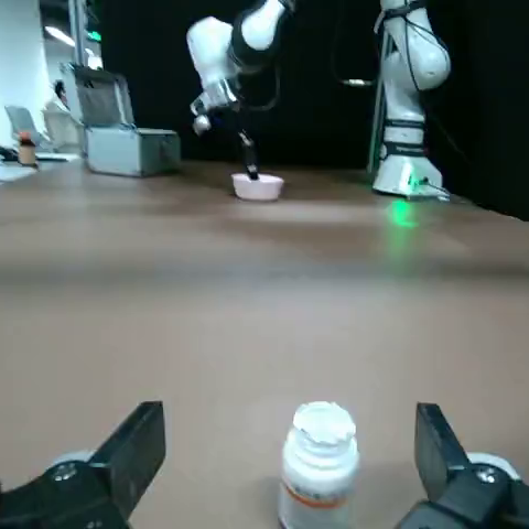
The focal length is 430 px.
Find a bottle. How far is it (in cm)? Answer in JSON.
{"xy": [317, 475], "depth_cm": 18.1}
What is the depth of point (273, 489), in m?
0.22
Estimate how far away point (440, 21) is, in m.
1.18
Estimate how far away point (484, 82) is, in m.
1.13
